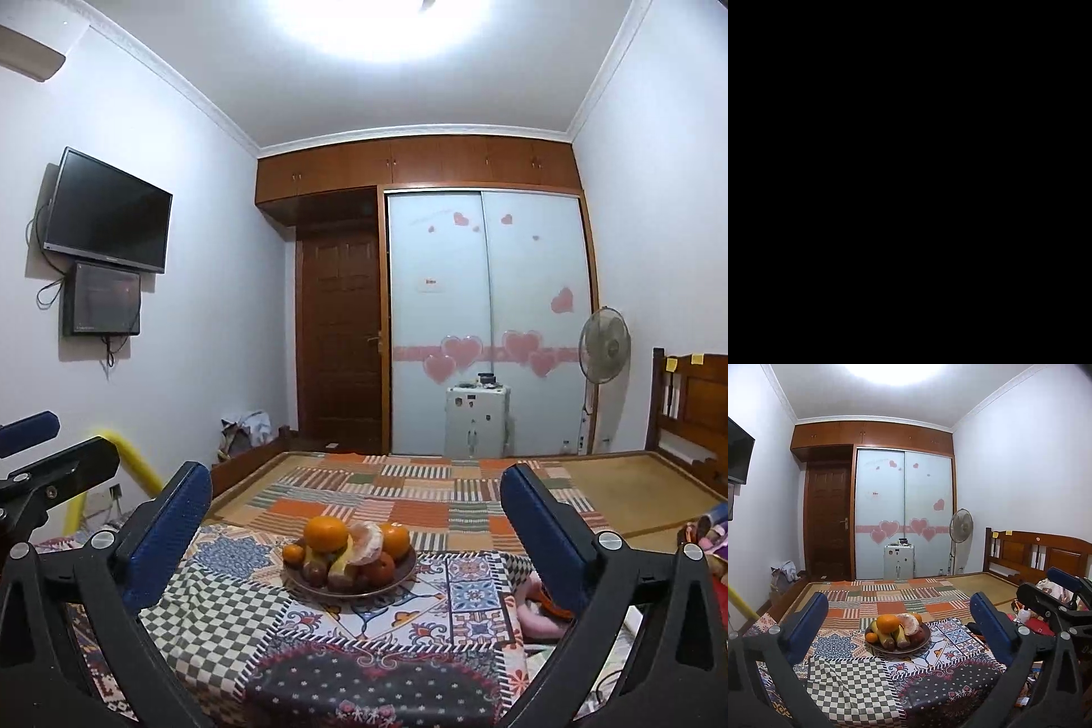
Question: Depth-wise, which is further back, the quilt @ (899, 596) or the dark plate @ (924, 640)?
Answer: The quilt.

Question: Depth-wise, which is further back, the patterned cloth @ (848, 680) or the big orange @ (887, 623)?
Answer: The big orange.

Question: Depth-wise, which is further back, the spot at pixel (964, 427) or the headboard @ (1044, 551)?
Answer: The spot at pixel (964, 427).

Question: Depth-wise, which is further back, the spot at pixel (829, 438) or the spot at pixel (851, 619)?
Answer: The spot at pixel (829, 438).

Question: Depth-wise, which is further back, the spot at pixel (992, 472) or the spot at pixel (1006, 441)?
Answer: The spot at pixel (992, 472).

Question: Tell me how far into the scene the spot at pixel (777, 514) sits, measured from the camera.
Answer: ~1.7 meters.

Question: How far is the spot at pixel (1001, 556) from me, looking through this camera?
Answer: ~1.6 meters.

